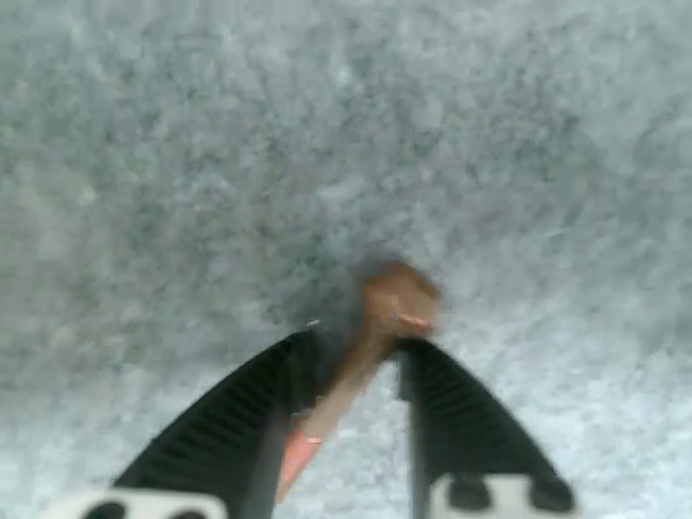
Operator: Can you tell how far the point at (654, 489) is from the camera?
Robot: 15.9 centimetres
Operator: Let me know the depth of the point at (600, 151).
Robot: 11.3 centimetres
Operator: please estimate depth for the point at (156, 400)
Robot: 12.2 centimetres
